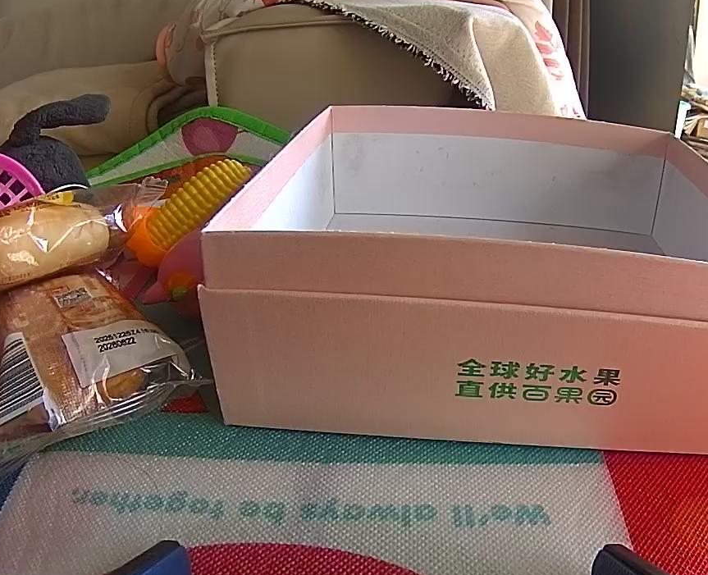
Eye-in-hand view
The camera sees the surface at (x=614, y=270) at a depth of 15 centimetres.
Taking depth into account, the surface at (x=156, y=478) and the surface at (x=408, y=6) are 37 centimetres apart.
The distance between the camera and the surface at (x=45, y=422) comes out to 17 centimetres.
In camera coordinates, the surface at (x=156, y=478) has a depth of 18 centimetres.
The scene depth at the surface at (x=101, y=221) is 25 centimetres.
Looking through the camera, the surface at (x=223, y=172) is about 30 centimetres away.
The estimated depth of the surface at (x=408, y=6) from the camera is 42 centimetres.
